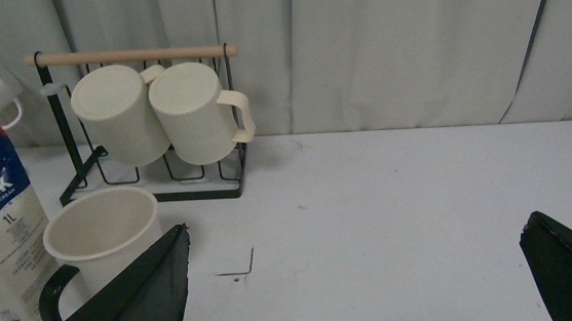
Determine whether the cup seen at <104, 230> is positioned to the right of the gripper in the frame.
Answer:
no
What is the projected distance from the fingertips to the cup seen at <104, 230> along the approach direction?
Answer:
23.0 cm
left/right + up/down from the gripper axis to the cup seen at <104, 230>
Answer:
left by 21.3 cm / down by 21.9 cm
